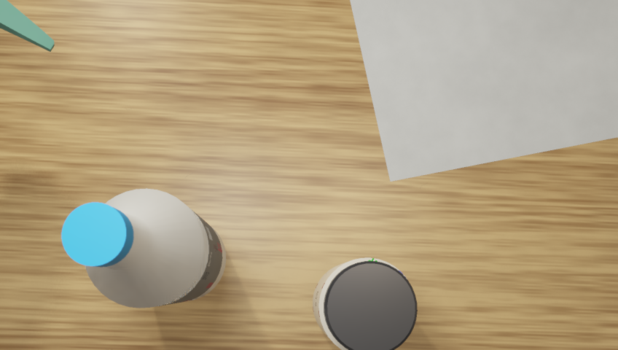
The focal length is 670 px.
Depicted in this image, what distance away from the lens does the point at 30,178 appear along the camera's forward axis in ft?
2.032

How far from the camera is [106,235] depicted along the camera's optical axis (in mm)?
317

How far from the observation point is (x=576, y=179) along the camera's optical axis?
64.1 cm

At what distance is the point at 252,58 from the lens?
2.122ft

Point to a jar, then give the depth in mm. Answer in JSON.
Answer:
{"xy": [365, 305], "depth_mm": 486}

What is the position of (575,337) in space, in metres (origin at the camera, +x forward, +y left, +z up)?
(0.616, -0.244, -0.149)

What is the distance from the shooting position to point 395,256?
0.622 m

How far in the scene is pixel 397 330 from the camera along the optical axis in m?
0.484

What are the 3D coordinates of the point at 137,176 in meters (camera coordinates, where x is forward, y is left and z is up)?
(0.624, 0.159, -0.002)

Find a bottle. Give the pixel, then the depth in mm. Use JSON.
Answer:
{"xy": [145, 249], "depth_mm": 364}

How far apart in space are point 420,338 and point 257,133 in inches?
9.51

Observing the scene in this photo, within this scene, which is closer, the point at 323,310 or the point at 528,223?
the point at 323,310

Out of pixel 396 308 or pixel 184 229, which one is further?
pixel 396 308

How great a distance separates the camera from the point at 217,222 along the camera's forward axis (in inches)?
24.40

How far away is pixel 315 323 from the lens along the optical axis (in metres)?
0.609

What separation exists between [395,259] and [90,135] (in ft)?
1.003

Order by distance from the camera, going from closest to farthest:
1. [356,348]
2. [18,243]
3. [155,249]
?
1. [155,249]
2. [356,348]
3. [18,243]

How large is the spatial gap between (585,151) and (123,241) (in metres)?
0.485

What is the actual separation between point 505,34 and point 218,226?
0.335 metres
